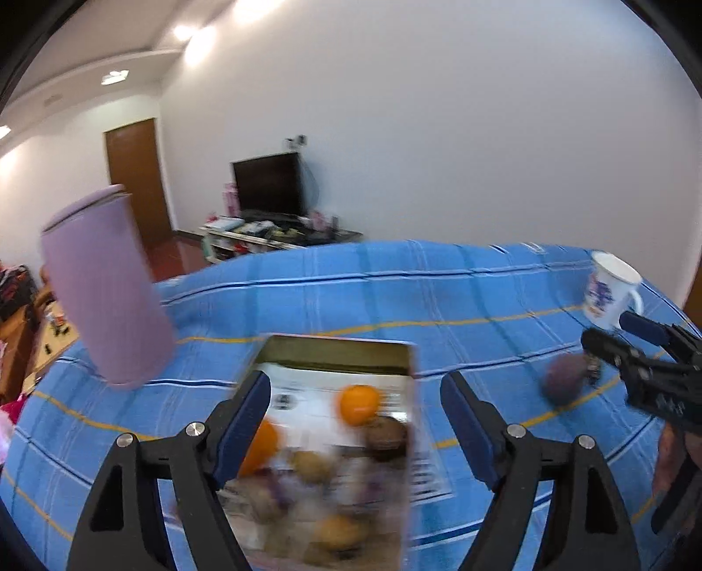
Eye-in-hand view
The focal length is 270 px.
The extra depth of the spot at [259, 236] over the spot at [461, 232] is 42.3 centimeters.
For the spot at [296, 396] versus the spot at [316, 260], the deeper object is the spot at [316, 260].
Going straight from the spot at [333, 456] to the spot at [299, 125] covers 189.3 centimeters.
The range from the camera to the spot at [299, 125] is 150.9 centimeters.
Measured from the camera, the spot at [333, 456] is 19.1 centimeters away.
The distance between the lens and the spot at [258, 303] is 33.8 centimeters.
